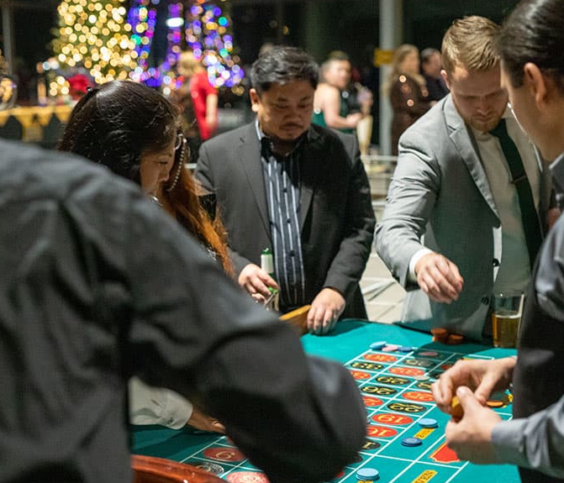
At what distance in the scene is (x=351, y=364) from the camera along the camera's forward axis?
105 inches

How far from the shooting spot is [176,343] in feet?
2.73

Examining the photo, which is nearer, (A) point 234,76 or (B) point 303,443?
(B) point 303,443

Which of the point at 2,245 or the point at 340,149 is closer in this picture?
the point at 2,245

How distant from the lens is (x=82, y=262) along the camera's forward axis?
31.6 inches

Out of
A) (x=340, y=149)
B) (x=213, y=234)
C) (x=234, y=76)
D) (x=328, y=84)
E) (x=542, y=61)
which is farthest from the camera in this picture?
(x=234, y=76)

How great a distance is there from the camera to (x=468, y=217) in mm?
2941

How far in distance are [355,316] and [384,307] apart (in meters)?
2.31

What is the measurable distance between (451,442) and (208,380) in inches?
24.0

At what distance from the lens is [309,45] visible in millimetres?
17544

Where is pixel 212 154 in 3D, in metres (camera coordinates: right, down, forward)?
(-0.28, -0.35, 3.60)

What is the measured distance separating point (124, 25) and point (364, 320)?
9.83m

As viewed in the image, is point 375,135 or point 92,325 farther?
point 375,135

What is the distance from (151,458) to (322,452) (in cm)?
91

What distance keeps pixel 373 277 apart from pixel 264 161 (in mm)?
3342

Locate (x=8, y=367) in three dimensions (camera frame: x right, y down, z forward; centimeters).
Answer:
(-25, 11, 79)

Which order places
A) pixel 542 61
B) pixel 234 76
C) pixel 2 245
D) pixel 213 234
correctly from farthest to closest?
pixel 234 76, pixel 213 234, pixel 542 61, pixel 2 245

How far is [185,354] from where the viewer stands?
2.73 ft

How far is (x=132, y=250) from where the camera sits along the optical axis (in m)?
0.81

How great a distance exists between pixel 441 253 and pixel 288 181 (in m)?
0.76

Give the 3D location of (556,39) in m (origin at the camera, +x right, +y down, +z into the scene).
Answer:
(0.40, -0.30, 1.30)

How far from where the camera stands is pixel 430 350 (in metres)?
2.81

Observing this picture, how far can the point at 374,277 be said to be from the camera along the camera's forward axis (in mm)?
6754
